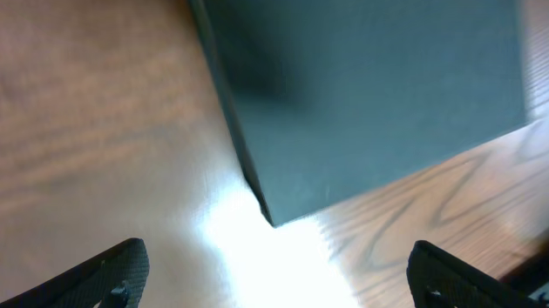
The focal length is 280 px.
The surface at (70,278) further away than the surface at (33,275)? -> no
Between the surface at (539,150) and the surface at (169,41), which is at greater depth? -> the surface at (539,150)
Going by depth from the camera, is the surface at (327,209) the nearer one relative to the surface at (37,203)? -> no
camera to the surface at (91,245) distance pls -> around 22.7 centimeters
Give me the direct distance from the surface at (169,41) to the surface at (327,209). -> around 20.5 centimeters
